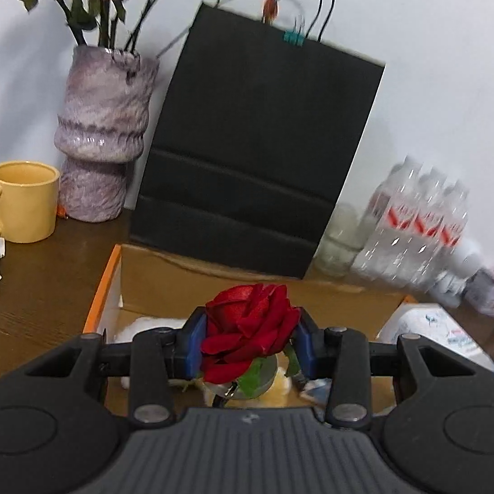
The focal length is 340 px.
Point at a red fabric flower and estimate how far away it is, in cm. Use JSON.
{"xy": [251, 320], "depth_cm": 12.2}
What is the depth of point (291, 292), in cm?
34.2
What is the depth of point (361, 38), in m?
0.469
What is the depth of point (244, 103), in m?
0.404
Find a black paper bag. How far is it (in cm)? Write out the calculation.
Pixel: (261, 122)
Edges: (159, 118), (344, 181)
Size in the image = sqrt((344 - 159)^2 + (181 - 118)^2) = 195 px
Real size ≈ 25.5 cm
Depth = focal length * real size / size in the image = 340 * 25.5 / 195 = 44.5 cm
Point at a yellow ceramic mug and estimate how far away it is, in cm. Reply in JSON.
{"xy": [21, 196], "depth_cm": 32.3}
